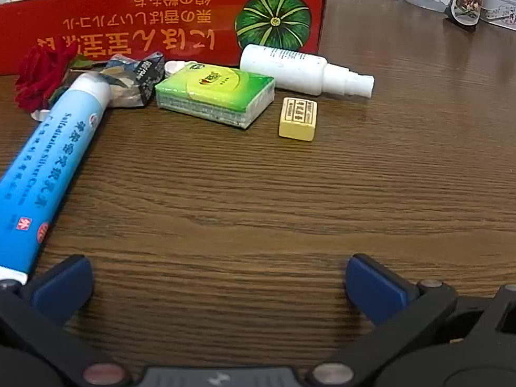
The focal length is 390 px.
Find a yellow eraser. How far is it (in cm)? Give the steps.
Pixel: (299, 118)
Edges: (279, 116), (316, 122)
Span in pixels = √((316 − 279)² + (122 − 116)²) = 37 px
True span ≈ 2.2 cm
Distance = focal length × true span / span in pixels = 390 × 2.2 / 37 = 23.2 cm
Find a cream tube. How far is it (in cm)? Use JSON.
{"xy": [36, 168], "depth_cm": 18.1}
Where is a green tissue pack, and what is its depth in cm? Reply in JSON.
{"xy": [214, 94], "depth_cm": 23.5}
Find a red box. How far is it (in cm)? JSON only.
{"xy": [141, 25], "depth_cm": 28.6}
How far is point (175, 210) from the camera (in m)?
0.18
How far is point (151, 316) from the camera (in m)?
0.14
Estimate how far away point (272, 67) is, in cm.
26.5
